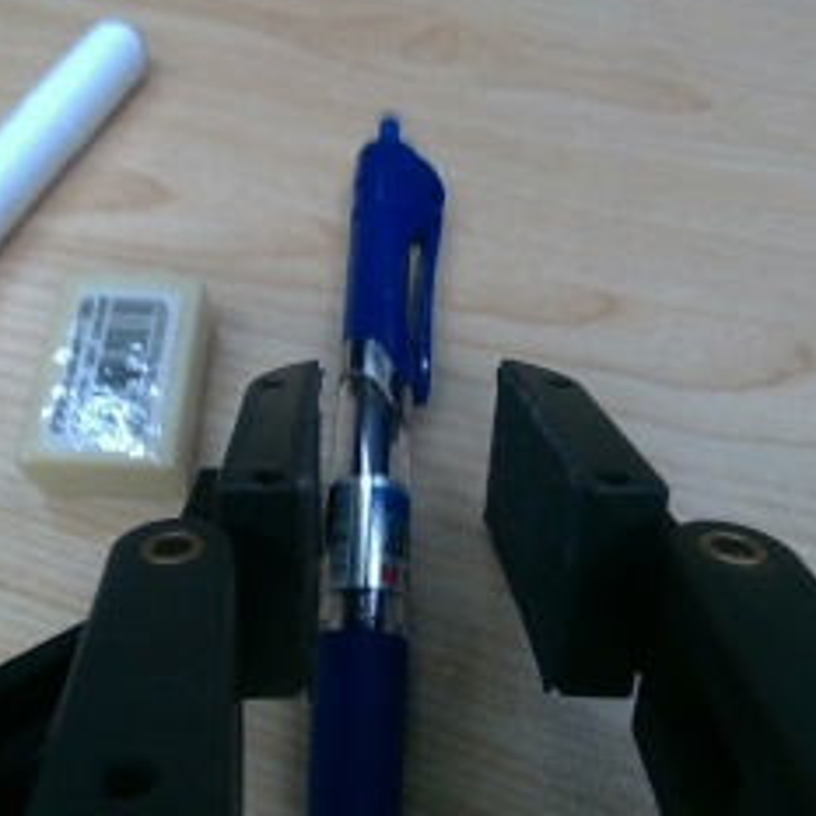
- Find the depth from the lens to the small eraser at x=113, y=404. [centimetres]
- Somewhere near 10.7 cm.
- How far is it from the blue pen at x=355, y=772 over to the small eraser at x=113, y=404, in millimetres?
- Straight line: 57 mm.
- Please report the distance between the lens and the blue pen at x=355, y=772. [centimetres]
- Close to 8.8 cm.
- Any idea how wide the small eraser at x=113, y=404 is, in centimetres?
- I'd put it at 2.3 cm.
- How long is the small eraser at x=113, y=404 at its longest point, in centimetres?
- That's around 3.3 cm.
